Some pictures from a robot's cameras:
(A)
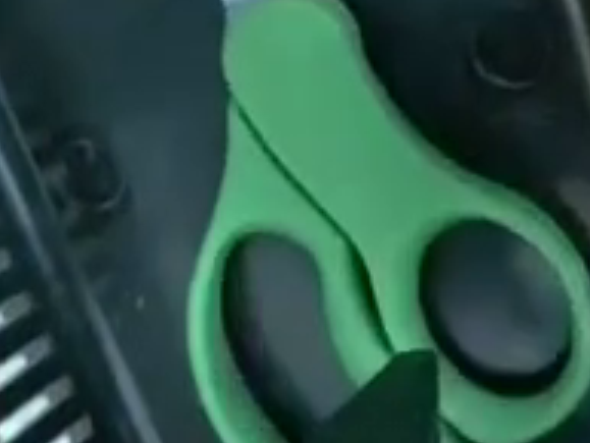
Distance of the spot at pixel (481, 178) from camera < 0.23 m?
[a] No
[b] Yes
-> [b]
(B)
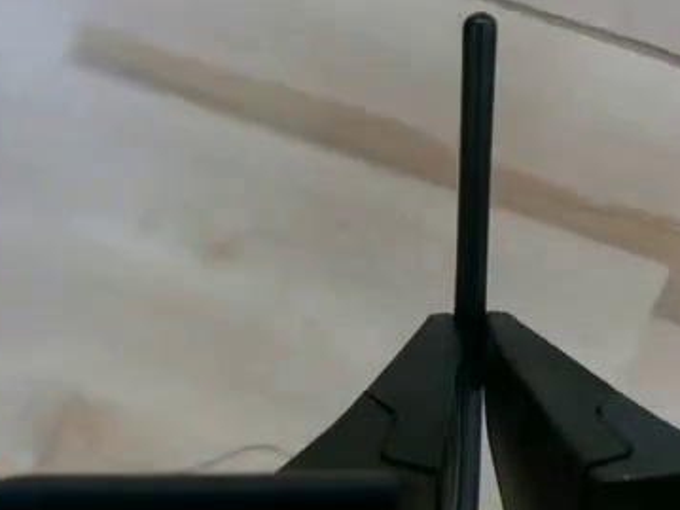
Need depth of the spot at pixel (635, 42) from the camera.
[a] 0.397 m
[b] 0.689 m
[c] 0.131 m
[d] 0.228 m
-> [c]
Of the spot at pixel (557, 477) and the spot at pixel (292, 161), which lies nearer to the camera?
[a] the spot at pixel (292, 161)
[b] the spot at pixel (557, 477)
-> [b]
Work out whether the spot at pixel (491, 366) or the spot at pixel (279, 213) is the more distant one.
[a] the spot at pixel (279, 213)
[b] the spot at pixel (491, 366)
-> [a]
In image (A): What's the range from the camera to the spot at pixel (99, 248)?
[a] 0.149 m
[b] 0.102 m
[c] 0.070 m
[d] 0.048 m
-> [a]
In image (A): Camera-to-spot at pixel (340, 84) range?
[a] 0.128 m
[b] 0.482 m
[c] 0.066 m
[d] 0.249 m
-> [a]
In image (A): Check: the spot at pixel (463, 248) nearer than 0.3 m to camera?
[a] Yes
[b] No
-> [a]
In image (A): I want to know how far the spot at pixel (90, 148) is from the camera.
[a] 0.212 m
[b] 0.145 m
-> [b]
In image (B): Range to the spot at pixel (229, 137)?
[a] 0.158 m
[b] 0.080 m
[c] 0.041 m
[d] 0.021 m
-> [a]
